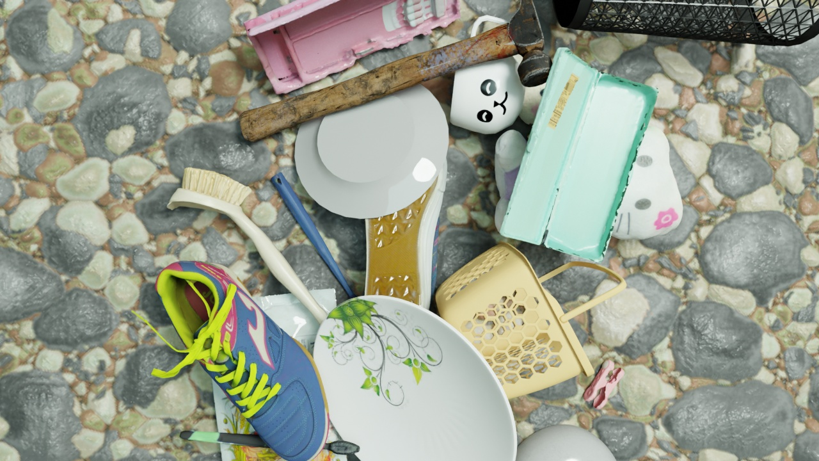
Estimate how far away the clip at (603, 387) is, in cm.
69.0
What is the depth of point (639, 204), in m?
0.614
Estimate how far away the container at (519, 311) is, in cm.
60.0
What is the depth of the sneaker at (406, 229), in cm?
64.6
